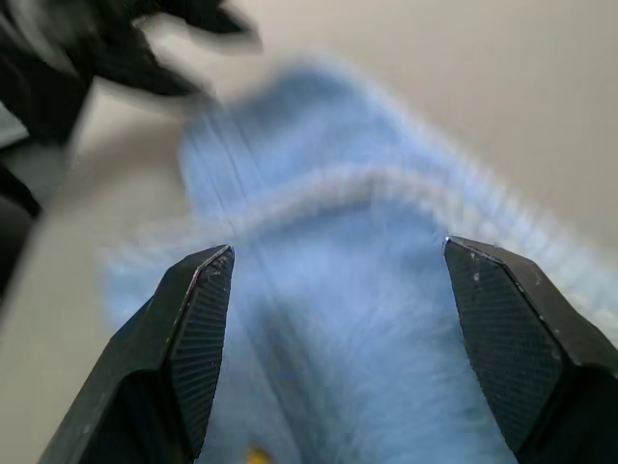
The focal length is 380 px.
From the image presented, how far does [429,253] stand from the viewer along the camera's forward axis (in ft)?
0.363

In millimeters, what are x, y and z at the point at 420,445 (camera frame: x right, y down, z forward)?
(25, 47, 82)

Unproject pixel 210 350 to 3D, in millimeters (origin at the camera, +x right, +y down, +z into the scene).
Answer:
(-19, 24, 77)

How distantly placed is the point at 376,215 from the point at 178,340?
8.1cm

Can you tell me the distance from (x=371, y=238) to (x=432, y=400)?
50 mm

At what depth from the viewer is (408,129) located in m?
0.170

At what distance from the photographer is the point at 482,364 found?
0.255 ft

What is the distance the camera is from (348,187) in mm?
141

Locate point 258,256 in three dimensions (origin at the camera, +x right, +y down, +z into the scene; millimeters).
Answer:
(-16, 9, 135)

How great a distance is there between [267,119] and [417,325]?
156mm

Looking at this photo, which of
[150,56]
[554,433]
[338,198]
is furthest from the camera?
[150,56]

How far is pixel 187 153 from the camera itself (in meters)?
0.231

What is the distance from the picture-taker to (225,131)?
0.744ft

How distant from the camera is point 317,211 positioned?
138 millimetres

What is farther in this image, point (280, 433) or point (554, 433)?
point (280, 433)

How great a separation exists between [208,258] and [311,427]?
4.8 centimetres

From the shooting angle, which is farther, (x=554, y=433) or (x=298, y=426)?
(x=298, y=426)

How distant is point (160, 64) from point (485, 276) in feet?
0.655

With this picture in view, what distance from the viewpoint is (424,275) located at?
10.8 centimetres

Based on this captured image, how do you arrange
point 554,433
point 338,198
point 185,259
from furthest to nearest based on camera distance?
point 338,198 → point 185,259 → point 554,433

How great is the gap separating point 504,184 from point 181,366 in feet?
0.401

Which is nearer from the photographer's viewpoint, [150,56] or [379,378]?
[379,378]

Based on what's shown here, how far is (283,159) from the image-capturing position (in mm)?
182
